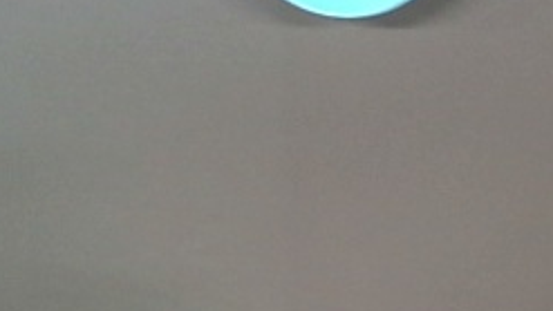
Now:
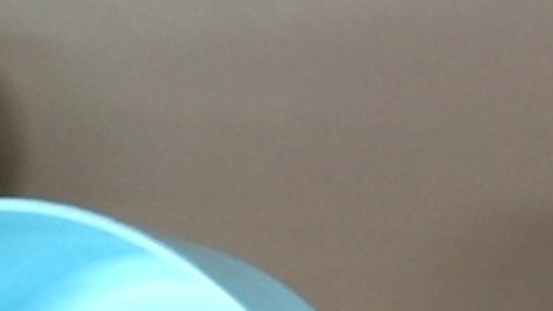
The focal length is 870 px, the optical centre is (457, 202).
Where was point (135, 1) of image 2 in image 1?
out of view
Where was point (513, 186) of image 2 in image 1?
[190, 66]
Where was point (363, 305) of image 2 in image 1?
[64, 177]
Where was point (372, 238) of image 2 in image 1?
[67, 114]
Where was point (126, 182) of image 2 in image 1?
out of view
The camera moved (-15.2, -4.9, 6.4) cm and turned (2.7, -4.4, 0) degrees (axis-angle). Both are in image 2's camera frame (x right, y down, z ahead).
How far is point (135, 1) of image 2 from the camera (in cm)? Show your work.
In image 1: out of view, so can't triangulate
Depth ≈ 47.4 cm
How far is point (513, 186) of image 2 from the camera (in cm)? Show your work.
In image 1: (190, 66)
Lens distortion: small
Without the rotation = (190, 66) rotated by (-2.7, 4.4, 0) degrees = (263, 110)
Parallax in x = 263 - 513 = -250 px
Pixels from centre = 263 - 457 = -194 px
Depth = (focal length · move right - pixels from centre · move ahead) / parallax = (870 · (-15.2) - (-194) · 6.4) / (-250) = (-13224 - (-1241.6)) / (-250) = -11982.4 / (-250) = 47.9 cm
